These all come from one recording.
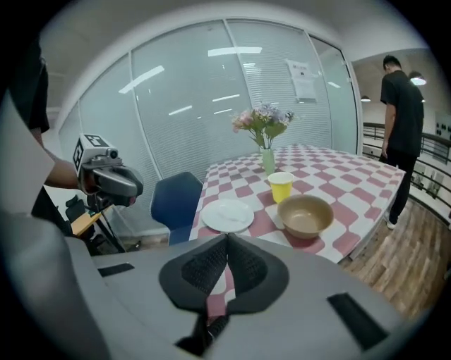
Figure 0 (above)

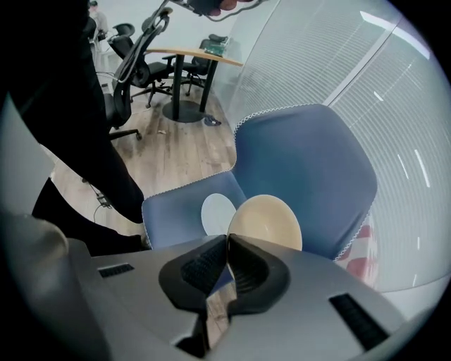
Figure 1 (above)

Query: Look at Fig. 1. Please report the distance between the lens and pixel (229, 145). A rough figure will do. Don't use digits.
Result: one hundred twenty centimetres
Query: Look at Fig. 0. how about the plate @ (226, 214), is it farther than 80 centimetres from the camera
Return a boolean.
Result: false
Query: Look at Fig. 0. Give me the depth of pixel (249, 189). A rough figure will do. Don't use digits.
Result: forty-four centimetres
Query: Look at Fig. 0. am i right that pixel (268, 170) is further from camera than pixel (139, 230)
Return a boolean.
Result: false
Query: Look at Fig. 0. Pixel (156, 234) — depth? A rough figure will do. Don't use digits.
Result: one hundred thirty-seven centimetres
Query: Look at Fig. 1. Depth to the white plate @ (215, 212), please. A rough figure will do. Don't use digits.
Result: thirty-seven centimetres
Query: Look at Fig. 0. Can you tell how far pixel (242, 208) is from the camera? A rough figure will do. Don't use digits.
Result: thirty-three centimetres
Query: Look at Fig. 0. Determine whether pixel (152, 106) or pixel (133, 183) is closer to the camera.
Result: pixel (133, 183)
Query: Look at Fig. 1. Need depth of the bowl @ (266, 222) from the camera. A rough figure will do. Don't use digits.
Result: fifteen centimetres
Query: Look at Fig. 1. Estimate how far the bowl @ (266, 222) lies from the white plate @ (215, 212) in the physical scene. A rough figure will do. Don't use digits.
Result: twenty-five centimetres
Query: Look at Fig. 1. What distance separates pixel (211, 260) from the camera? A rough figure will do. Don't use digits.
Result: eight centimetres
